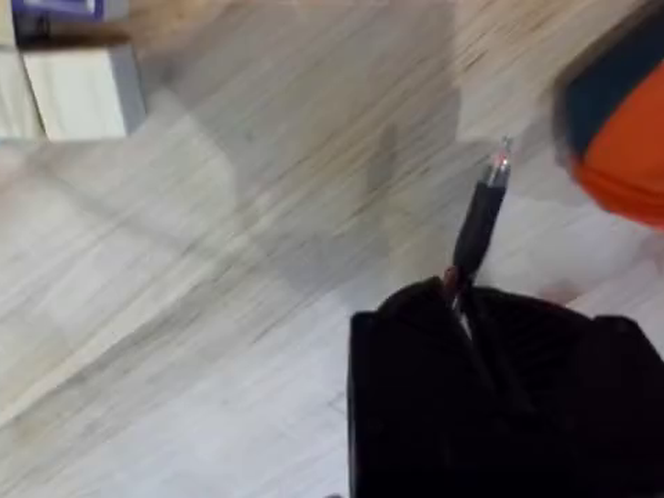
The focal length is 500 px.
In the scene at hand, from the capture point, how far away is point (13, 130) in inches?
7.34

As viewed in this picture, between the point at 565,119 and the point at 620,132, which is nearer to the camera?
the point at 620,132

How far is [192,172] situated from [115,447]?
0.185 metres

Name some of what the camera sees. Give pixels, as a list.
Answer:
- black pen (480, 220)

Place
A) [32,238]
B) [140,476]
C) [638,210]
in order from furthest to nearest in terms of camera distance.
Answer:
[140,476], [32,238], [638,210]

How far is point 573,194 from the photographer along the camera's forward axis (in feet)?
0.822

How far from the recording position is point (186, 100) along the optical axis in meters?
0.215

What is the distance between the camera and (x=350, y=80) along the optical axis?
0.711 feet

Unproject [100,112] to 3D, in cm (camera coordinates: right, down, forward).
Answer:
(-8.4, -5.0, 18.6)

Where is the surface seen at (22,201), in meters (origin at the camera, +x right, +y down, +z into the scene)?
(-0.140, -0.022, 0.230)

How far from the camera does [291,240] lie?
250mm

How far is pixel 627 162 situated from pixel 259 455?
0.855 ft

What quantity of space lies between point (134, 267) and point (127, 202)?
0.035m

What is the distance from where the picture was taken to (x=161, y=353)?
0.276 m

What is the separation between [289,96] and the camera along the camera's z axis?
21.8 cm

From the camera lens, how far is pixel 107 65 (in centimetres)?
17.8

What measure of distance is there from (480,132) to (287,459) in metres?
0.231

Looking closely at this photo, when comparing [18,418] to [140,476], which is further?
[140,476]
